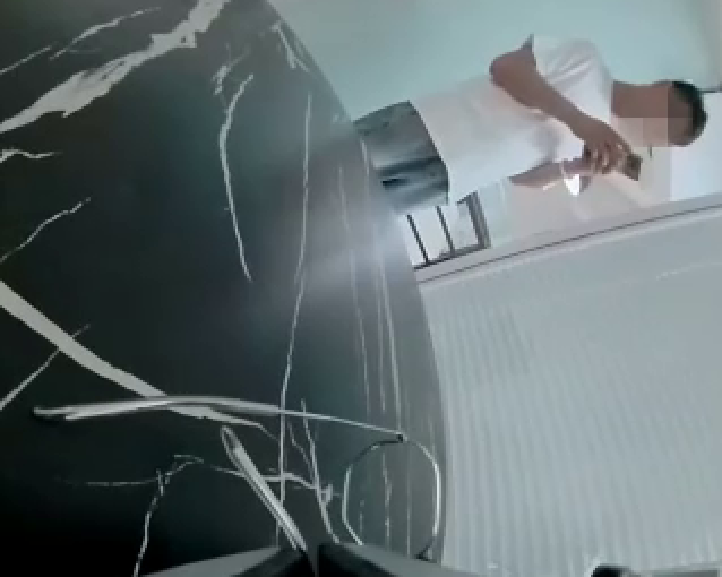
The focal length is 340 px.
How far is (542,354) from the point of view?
26.02 inches

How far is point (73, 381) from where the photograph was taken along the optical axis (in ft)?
0.253

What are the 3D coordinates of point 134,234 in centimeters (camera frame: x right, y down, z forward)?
(-8.5, -2.5, 11.9)

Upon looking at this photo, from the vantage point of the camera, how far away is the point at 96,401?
8.1 centimetres

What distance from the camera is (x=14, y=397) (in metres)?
0.060

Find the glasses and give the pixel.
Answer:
(392, 489)

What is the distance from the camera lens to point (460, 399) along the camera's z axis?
655 mm

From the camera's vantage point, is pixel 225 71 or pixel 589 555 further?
pixel 589 555

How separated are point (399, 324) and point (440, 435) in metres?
0.203

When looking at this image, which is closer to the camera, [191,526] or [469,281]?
[191,526]

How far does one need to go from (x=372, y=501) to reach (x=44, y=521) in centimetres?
22.2

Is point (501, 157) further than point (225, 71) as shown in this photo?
Yes

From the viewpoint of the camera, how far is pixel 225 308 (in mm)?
153

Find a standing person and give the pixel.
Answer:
(551, 116)

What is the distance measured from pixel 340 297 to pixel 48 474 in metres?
0.239

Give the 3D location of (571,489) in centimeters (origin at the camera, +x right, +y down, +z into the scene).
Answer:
(35.1, 29.7, 45.2)

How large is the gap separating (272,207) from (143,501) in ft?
0.629

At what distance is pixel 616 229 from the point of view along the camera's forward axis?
0.820m

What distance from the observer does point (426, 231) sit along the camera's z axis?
7.984ft
